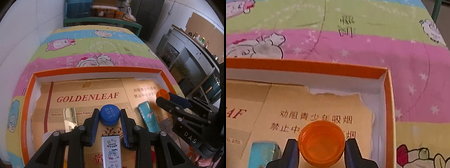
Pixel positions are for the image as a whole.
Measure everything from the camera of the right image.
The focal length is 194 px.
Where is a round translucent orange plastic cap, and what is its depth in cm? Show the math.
Position in the image: (321, 146)
Edge pixels: (321, 120), (321, 167)
Size in the image = 167 − 120 = 47 px
Physical size ≈ 3.1 cm
Distance = focal length × physical size ÷ size in the image = 194 × 3.1 ÷ 47 = 12.8 cm
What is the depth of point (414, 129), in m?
0.16
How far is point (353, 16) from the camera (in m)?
0.28
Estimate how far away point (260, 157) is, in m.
0.13
